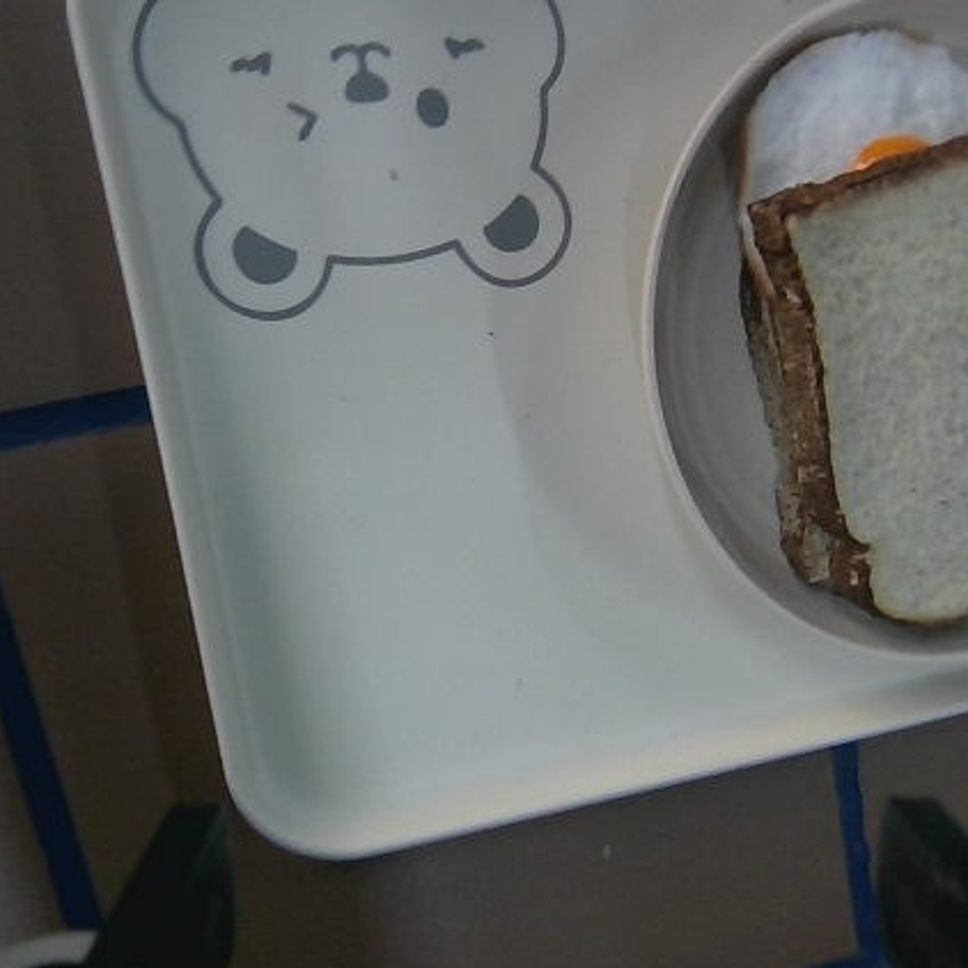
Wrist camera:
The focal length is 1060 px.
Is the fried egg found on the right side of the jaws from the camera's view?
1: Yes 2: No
1
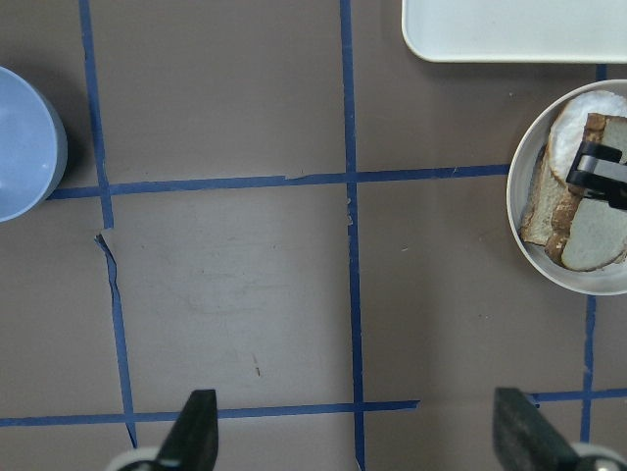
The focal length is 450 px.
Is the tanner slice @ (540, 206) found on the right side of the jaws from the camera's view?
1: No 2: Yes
2
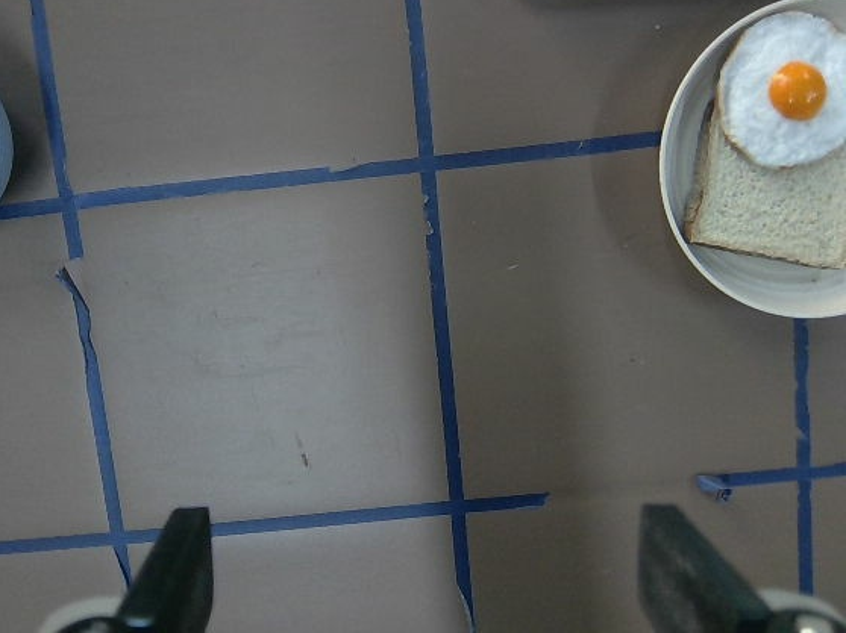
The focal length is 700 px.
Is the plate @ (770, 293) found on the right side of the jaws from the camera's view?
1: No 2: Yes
2
